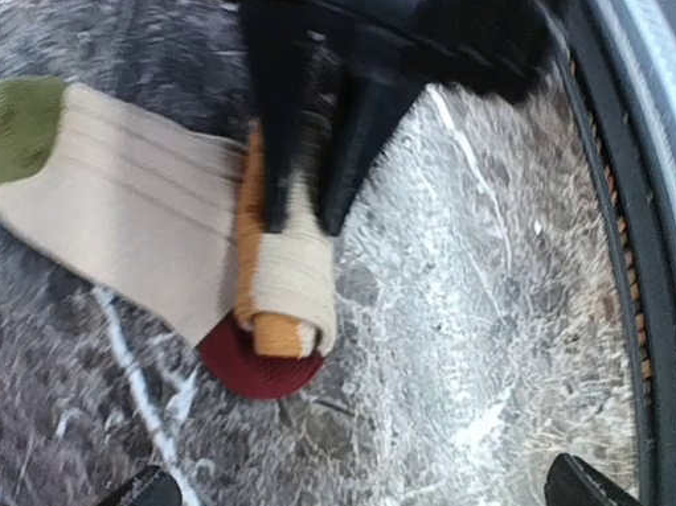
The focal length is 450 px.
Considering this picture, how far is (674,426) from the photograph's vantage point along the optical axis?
183mm

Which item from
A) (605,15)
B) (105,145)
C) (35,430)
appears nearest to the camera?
(35,430)

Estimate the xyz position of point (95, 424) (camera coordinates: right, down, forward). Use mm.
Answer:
(-97, 68, 155)

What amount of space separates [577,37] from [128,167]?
0.257m

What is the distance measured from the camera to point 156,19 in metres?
0.197

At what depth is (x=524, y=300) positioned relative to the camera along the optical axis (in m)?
0.187

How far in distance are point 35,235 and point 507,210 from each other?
202mm

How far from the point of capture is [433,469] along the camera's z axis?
0.167 m

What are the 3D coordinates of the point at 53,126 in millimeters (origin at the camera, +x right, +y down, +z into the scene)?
(-126, -56, 169)

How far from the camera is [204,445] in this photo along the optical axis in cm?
16.0

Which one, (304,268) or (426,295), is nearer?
(304,268)

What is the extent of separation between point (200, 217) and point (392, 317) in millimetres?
87

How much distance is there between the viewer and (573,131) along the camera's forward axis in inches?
8.30

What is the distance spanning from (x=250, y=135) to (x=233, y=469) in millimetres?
137

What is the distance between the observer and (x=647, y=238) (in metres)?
0.203

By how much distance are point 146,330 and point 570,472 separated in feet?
0.500

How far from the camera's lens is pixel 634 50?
0.229 metres

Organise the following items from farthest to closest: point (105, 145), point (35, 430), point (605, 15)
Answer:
point (605, 15) > point (105, 145) > point (35, 430)

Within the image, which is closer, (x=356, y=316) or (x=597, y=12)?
(x=356, y=316)

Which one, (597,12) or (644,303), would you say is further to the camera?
(597,12)

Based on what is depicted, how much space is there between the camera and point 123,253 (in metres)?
0.171

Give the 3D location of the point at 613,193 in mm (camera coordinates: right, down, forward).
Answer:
(143, -31, 206)

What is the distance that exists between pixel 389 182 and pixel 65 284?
144 millimetres
